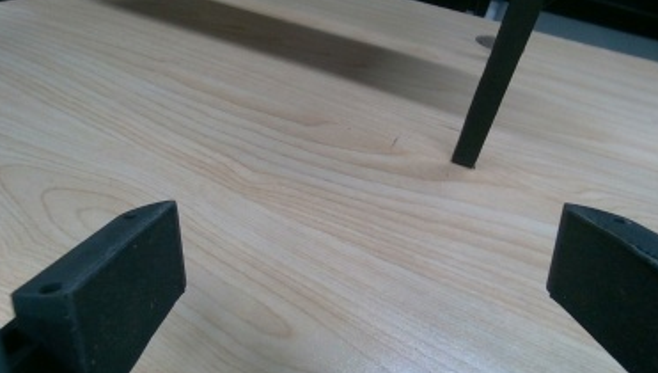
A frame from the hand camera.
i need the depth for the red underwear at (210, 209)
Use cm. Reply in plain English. I can't spot any red underwear.
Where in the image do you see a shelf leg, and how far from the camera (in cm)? (499, 70), 12.2 centimeters
